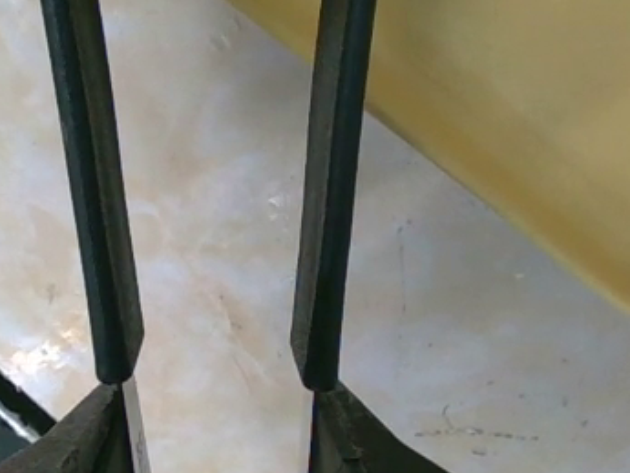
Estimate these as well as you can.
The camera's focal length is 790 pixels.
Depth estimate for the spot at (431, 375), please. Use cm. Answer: 20.6 cm
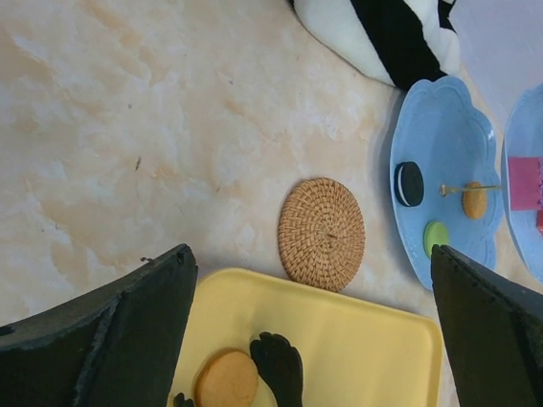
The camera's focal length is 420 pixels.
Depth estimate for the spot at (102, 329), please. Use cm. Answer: 8.8 cm
